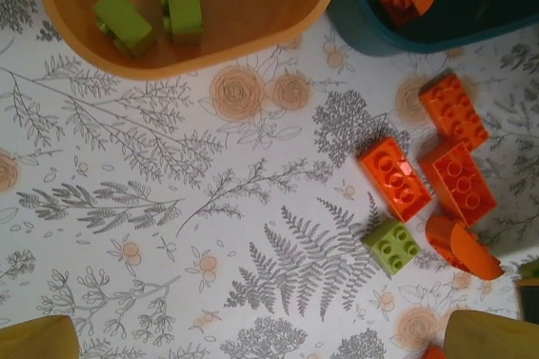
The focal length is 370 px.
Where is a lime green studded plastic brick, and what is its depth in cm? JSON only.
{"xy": [393, 246], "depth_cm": 28.9}
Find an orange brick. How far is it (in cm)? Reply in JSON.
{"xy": [387, 165], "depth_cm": 29.1}
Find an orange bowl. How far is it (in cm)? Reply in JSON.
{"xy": [257, 7], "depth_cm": 26.5}
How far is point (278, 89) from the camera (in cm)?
27.8
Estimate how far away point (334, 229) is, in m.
0.30
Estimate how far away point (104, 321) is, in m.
0.27
